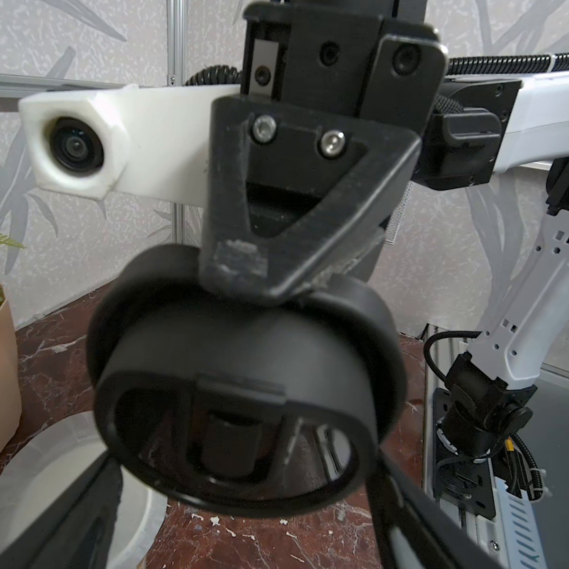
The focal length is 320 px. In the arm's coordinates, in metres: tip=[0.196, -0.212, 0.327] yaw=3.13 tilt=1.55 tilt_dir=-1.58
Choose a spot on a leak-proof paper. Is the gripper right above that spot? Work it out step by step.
Leak-proof paper: at (22, 492)
Spot straight below the gripper: (245, 463)
Gap right in the image: about -0.143 m
Gap up in the image: about 0.070 m (as if seen from straight overhead; perspective puts the point's pixel below the landing spot)
Image right, in the arm's axes = (cos(yaw), sin(yaw)) = (cos(3.13), sin(3.13)) = (-1.000, 0.012)
Image up, in the arm's axes = (-sin(yaw), cos(yaw)) = (-0.012, -1.000)
Move = gap right * image right + gap up * image up = -0.143 * (-1.000, 0.012) + 0.070 * (-0.012, -1.000) = (0.142, -0.072) m
Goal = tip + move = (0.196, -0.212) + (0.142, -0.072) = (0.338, -0.284) m
Distance to move = sqrt(0.142^2 + (-0.072)^2) = 0.159 m
Lined up (within 0.02 m)? 0.159 >= 0.02, so no
